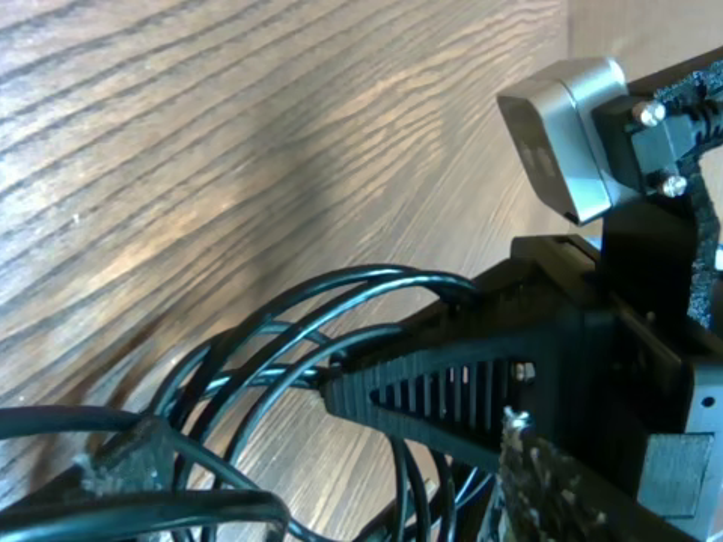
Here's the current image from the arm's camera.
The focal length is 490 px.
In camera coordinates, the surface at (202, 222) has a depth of 164 mm.
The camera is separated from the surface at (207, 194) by 165 mm.
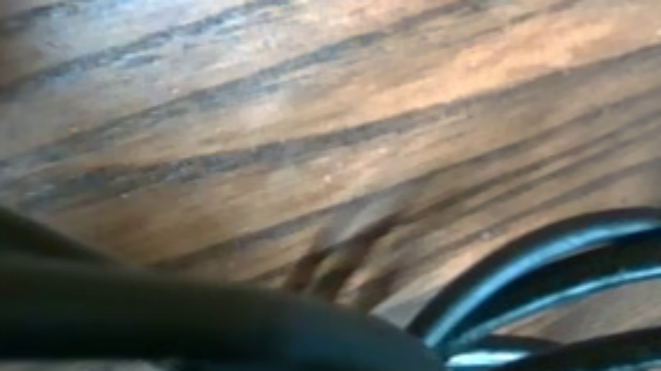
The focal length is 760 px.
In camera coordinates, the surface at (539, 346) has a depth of 109 mm.
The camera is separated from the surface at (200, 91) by 85 mm.
